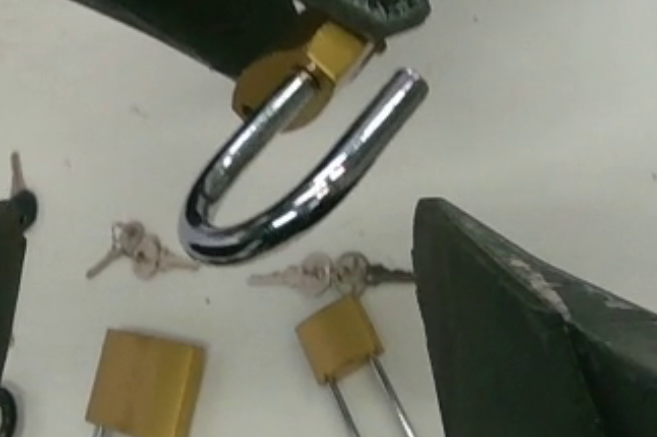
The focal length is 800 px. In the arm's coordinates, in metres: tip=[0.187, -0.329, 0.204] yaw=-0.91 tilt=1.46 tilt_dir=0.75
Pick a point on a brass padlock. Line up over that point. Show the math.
Brass padlock: pixel (340, 338)
Going straight down, the gripper lands at: (549, 387)
Error right in the picture ≈ -0.073 m
Error up in the picture ≈ 0.027 m
Picture right, in the arm's axes = (cos(yaw), sin(yaw)) = (cos(-0.91), sin(-0.91)) = (0.614, -0.790)
Picture up, in the arm's axes = (-sin(yaw), cos(yaw)) = (0.790, 0.614)
Move = error right × picture right + error up × picture up = -0.073 × (0.614, -0.790) + 0.027 × (0.790, 0.614) = (-0.023, 0.074) m
New position = tip + move = (0.187, -0.329) + (-0.023, 0.074) = (0.164, -0.255) m
Distance to move = √((-0.023)² + 0.074²) = 0.077 m
Lined up already (within 0.02 m)? 0.077 ≥ 0.02, so no
